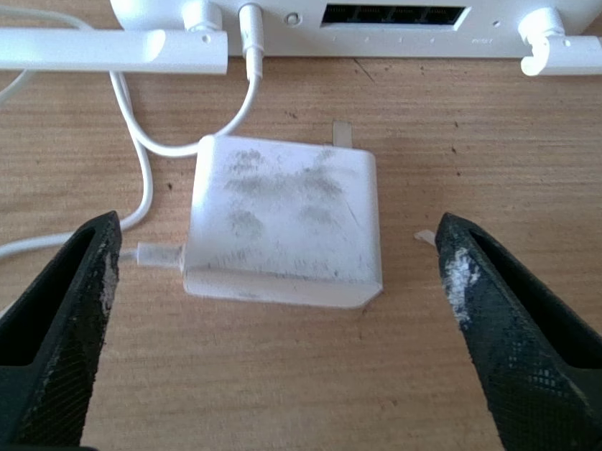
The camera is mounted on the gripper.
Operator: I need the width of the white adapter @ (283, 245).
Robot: Roughly 5.4 cm.
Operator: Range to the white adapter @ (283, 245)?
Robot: Roughly 13.2 cm.
